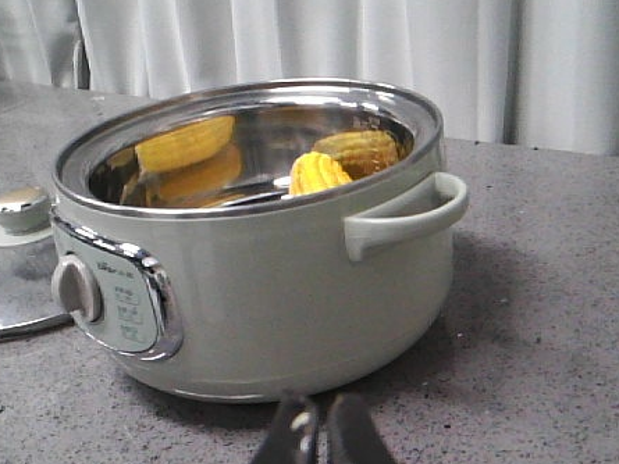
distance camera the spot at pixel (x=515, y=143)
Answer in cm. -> 73.3 centimeters
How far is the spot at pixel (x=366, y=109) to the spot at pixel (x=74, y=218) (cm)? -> 21.4 centimeters
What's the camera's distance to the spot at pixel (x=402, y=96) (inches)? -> 18.1 inches
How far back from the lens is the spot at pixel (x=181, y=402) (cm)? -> 40.7 centimeters
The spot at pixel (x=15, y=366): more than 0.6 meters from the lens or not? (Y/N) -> N
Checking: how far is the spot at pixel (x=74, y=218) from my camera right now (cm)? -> 37.2 centimeters
